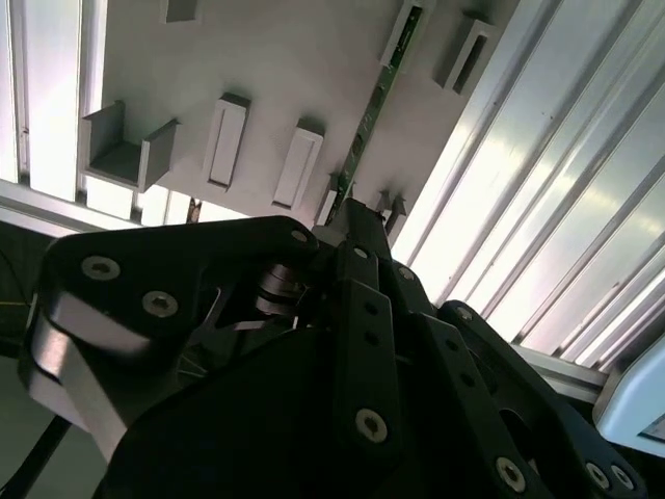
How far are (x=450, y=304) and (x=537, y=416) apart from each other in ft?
0.128

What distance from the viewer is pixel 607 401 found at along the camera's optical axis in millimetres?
344

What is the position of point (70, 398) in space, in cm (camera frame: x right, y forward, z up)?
(-4.9, 7.6, -2.8)

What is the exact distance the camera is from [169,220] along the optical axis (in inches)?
11.92

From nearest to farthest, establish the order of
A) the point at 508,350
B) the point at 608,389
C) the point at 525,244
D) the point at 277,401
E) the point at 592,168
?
the point at 277,401
the point at 508,350
the point at 592,168
the point at 525,244
the point at 608,389

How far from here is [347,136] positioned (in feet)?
0.835

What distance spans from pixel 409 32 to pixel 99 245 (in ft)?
0.602

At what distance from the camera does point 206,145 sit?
26.1 centimetres

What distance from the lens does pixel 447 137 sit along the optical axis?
0.827ft

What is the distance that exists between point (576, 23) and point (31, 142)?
34.4 cm

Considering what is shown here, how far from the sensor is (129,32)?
229mm

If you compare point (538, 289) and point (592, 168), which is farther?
point (538, 289)

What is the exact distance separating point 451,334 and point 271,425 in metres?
0.053

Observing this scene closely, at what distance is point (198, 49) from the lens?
0.232m

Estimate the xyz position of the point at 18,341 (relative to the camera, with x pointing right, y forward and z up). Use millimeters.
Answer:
(-1210, 1573, -368)

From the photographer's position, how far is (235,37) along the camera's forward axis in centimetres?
22.7

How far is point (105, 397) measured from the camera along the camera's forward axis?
0.067 metres

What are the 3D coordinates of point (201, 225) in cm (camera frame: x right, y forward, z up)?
(-3.1, 9.9, 0.5)

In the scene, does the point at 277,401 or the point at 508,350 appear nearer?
the point at 277,401

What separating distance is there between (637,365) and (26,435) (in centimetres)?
181.5

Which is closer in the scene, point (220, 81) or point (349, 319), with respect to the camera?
point (349, 319)

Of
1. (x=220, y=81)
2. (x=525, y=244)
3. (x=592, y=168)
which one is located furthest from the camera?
(x=525, y=244)

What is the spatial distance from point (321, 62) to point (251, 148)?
0.220 ft
